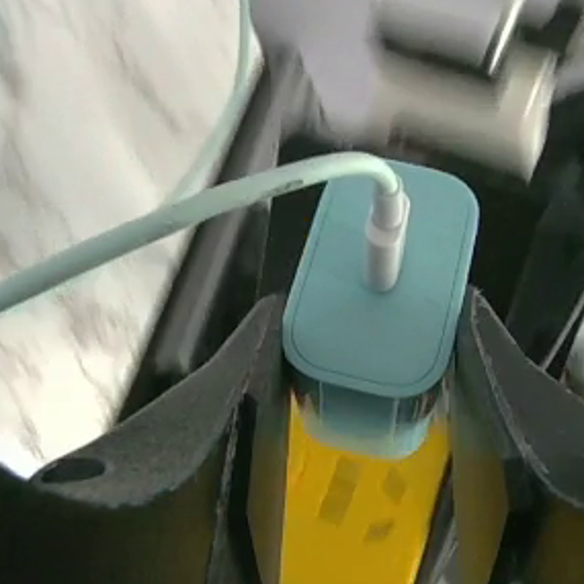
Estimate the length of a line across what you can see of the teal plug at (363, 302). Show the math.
True size ≈ 2.7 cm
Edge pixels: (293, 285), (456, 326)
Size in pixels = √((456 − 293)² + (326 − 285)²) = 168 px
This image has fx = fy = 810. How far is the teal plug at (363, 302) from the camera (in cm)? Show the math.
Depth = focal length × true size ÷ size in pixels = 810 × 2.7 ÷ 168 = 13.0 cm
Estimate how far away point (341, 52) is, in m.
0.779
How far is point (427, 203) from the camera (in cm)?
13.8
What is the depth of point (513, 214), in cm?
25.3
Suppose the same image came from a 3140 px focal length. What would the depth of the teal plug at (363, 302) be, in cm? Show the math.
Depth = focal length × true size ÷ size in pixels = 3140 × 2.7 ÷ 168 = 50.5 cm
